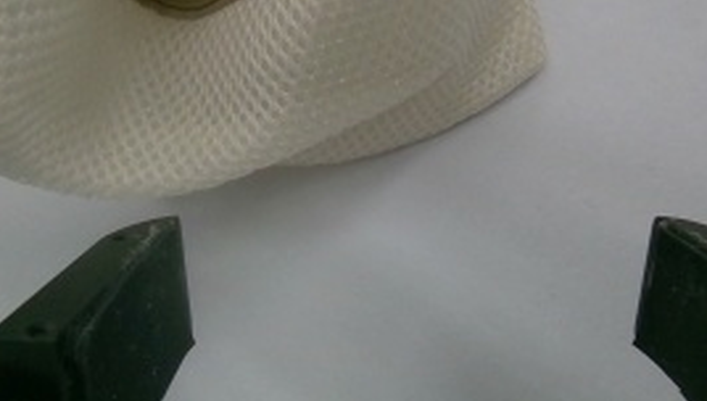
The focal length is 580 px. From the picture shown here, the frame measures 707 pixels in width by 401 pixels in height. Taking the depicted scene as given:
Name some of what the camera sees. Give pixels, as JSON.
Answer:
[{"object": "mesh bag", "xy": [259, 72]}]

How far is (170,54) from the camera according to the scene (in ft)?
0.54

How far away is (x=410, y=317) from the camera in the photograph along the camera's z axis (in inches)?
6.31

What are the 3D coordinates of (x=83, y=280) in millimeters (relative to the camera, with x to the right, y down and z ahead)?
(-36, 11, 77)

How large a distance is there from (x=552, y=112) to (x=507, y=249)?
0.06 m

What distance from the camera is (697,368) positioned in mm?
80

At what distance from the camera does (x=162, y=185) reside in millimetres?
161

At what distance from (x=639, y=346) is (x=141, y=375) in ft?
0.26

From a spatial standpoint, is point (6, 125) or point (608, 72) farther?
point (608, 72)

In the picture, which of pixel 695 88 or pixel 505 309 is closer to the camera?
pixel 505 309

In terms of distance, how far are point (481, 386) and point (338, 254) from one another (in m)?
0.06

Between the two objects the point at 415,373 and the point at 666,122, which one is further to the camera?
the point at 666,122

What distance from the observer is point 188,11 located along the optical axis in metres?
0.16

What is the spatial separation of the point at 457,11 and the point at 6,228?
171 millimetres

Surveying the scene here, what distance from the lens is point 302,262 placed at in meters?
0.18

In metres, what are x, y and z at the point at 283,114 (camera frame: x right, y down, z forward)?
(-0.019, -0.024, 0.161)

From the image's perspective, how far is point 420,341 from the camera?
156mm

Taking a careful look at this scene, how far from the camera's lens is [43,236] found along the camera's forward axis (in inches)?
7.96
